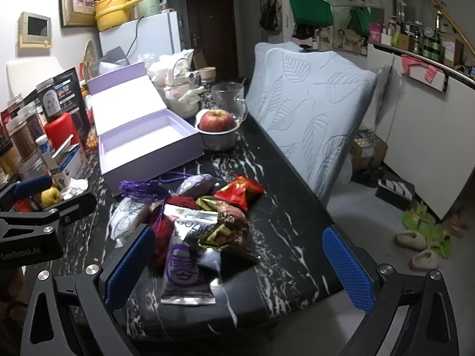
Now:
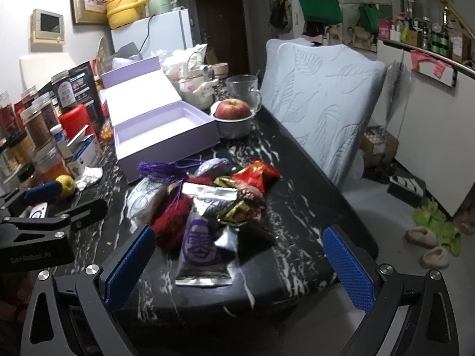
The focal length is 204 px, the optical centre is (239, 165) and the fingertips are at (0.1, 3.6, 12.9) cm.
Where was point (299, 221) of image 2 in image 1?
[282, 240]
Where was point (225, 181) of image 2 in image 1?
[207, 202]
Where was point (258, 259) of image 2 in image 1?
[241, 278]
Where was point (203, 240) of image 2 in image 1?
[185, 264]
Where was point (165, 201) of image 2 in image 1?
[149, 219]
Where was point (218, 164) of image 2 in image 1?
[200, 181]
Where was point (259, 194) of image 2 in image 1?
[241, 215]
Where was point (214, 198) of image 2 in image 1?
[195, 221]
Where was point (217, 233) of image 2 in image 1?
[200, 252]
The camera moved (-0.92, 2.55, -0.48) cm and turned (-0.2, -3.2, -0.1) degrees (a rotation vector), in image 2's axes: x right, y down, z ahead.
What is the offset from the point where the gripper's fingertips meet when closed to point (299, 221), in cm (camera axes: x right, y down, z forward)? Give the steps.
Same point in image 1: (282, 240)
Lens distortion: too large to triangulate
Estimated depth ≈ 27.0 cm
Right of the camera ≈ 8.4 cm
Down from the camera ≈ 7.9 cm
From the fingertips = (right, down, depth) - fingertips = (8.4, 7.9, 27.0) - (0.1, 3.6, 12.9) = (8.3, 4.3, 14.1) cm
Between the fingers? no
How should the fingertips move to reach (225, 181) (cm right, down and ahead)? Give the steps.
Same point in image 1: (207, 202)
Lens distortion: small
Without the rotation = (207, 202) rotated by (0.2, 3.2, 0.1) degrees = (219, 201)
Parallax in y = 201 - 181 = 20 px
Pixels from centre = 201 - 165 = 36 px
Depth = (focal length * move down - pixels from centre * move ahead) / parallax = (204 * 2.55 - 36 * (-0.48)) / 20 = (520.2 - (-17.28)) / 20 = 537.48 / 20 = 26.9 cm
Right of the camera = (x - centre x) * depth / focal length = (225 - 239) * 26.9 / 204 = -1.8 cm
Down from the camera = (y - centre y) * depth / focal length = (181 - 165) * 26.9 / 204 = 2.1 cm
From the fingertips = (right, down, depth) - fingertips = (-1.8, 2.1, 26.9) - (0.1, 3.6, 12.9) = (-1.9, -1.5, 14.0) cm
Between the fingers? no
